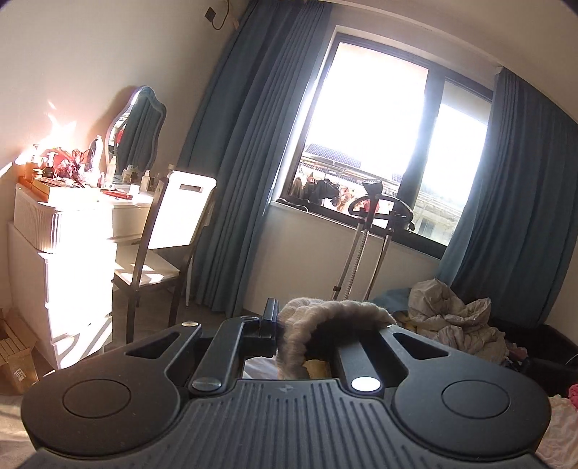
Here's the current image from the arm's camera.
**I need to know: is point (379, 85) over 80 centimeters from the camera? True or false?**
true

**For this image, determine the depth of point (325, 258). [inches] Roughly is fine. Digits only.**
66

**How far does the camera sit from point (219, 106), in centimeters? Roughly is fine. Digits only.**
161

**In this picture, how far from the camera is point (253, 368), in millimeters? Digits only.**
444

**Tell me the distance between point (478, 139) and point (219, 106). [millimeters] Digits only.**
1847

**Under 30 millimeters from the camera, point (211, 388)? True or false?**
false

